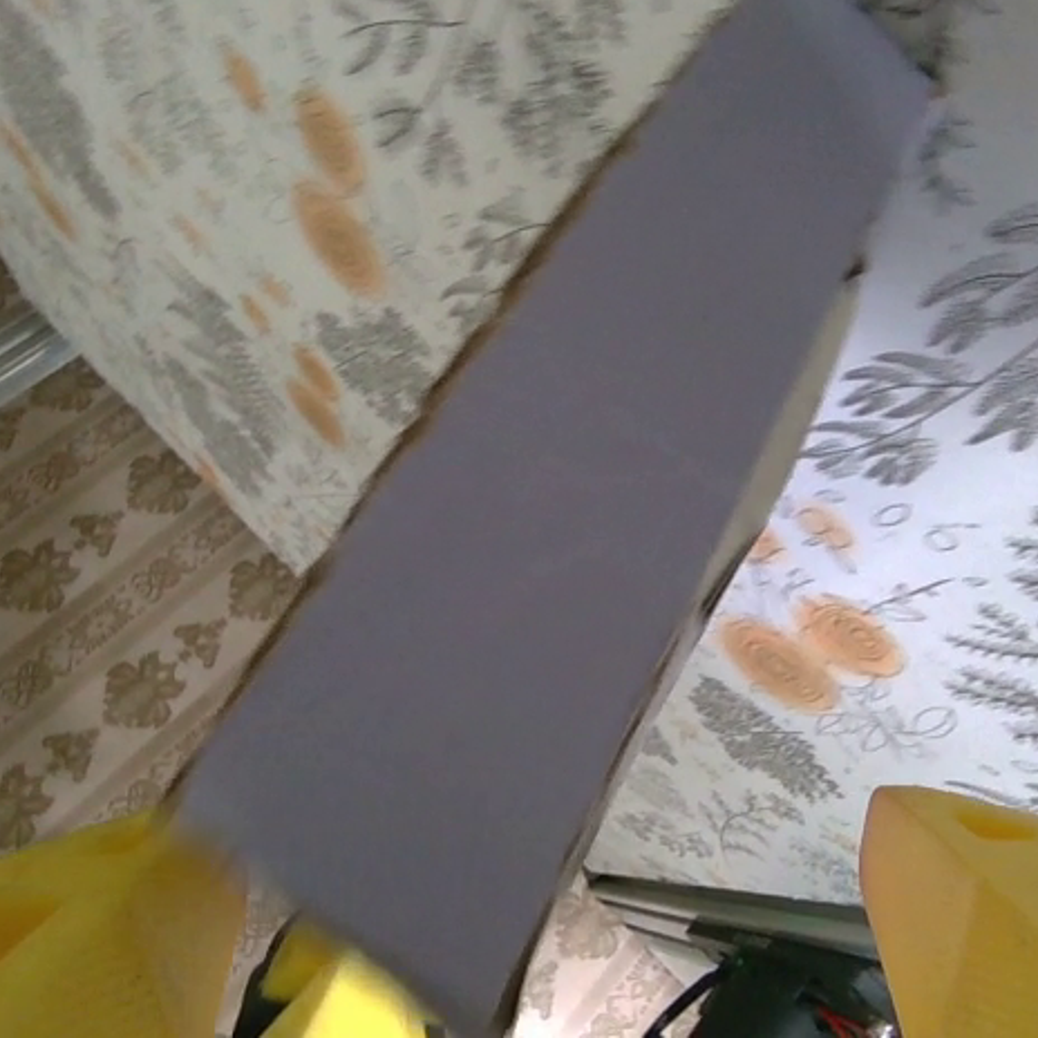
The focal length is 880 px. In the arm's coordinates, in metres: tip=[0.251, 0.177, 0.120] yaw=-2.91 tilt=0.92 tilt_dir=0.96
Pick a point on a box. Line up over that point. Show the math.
Box: pixel (414, 759)
Spot straight below the gripper: (1033, 301)
Gap right in the picture ≈ -0.010 m
Gap up in the picture ≈ 0.023 m (measured parallel to the ground, though from here the point appears below the landing spot)
Picture right, in the arm's axes = (cos(yaw), sin(yaw)) = (cos(-2.91), sin(-2.91)) = (-0.973, -0.230)
Picture up, in the arm's axes = (-sin(yaw), cos(yaw)) = (0.230, -0.973)
Move = gap right × picture right + gap up × picture up = -0.010 × (-0.973, -0.230) + 0.023 × (0.230, -0.973) = (0.015, -0.020) m
New position = tip + move = (0.251, 0.177) + (0.015, -0.020) = (0.266, 0.157) m
Length of the move = √(0.015² + (-0.020)²) = 0.025 m
Lined up before moving (within 0.02 m)? 0.025 ≥ 0.02, so no
